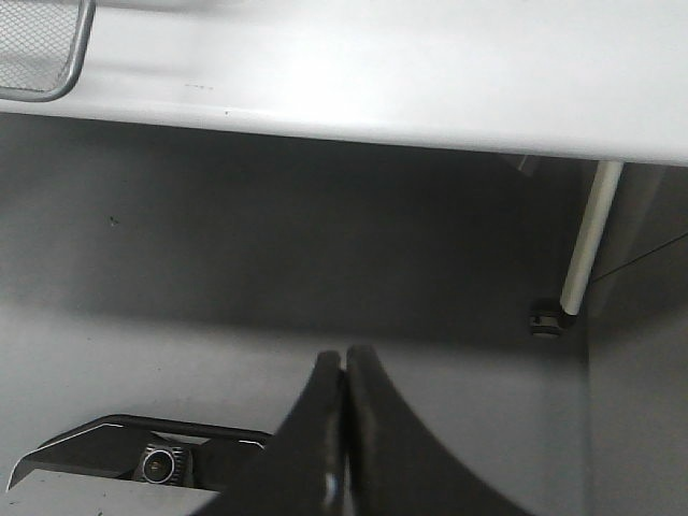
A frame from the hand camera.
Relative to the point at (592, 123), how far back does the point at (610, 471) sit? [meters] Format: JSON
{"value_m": 0.49}

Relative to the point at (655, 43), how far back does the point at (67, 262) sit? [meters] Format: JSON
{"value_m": 0.73}

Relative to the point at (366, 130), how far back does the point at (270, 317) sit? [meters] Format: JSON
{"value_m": 0.72}

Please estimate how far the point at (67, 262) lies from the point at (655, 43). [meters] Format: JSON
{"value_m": 1.12}

